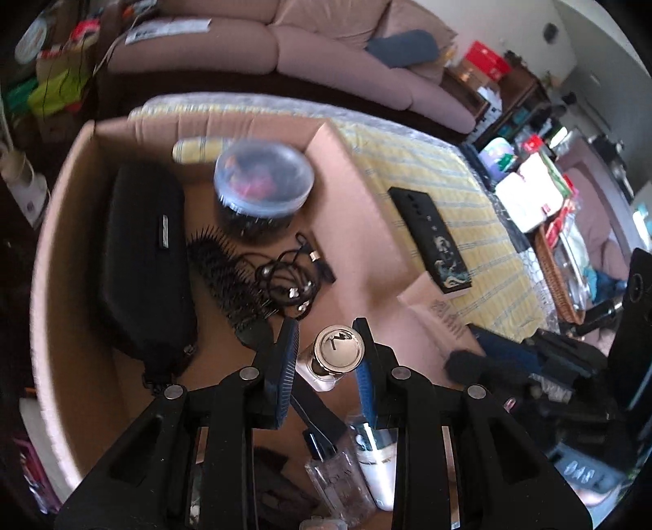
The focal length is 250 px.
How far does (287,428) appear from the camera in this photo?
0.529 ft

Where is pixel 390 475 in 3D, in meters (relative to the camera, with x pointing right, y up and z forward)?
(0.049, -0.157, 0.132)

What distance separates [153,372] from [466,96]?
1.847 meters

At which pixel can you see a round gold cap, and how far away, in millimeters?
[338, 349], 91 millimeters

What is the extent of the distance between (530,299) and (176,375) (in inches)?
24.68

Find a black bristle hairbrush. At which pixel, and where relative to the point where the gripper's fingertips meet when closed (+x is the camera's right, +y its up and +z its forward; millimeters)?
(232, 281), offset (-72, 21, 57)

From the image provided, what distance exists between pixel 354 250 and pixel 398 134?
40.0cm

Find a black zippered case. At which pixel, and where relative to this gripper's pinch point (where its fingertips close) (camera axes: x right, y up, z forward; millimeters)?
[142, 261], offset (-114, 36, -2)

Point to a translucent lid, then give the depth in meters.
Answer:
[263, 179], 0.190 meters

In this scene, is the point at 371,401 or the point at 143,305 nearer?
the point at 371,401

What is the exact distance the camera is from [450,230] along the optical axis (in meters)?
0.376

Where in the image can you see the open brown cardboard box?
(61, 228)

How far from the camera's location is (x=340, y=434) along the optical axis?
0.495 ft

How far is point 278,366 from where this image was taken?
0.274 ft

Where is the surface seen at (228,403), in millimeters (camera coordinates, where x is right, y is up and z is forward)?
(-29, -42, 64)

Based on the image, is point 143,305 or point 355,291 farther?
point 355,291

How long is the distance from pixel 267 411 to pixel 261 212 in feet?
0.472

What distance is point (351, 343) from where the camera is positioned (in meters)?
0.093

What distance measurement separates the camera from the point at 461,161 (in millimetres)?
565

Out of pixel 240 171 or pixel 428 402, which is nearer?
pixel 428 402

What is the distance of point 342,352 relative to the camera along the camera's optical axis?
0.090 metres

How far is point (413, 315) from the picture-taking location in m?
0.157
